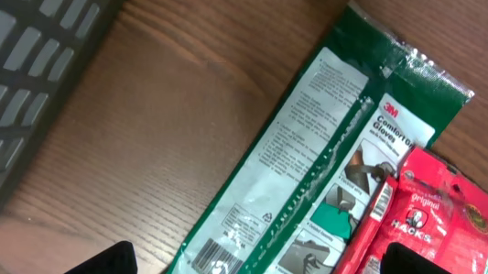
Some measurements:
Prompt: Would the centre of the photo get closer to the grey slatted plastic basket seen at (x=33, y=28) if the grey slatted plastic basket seen at (x=33, y=28) were nudged slightly rightward?
A: no
B: yes
Response: B

Prompt: Which vertical line of a 3x3 composition grid lies closer to the red snack packet seen at (x=442, y=220): right or left?
A: right
B: left
Response: A

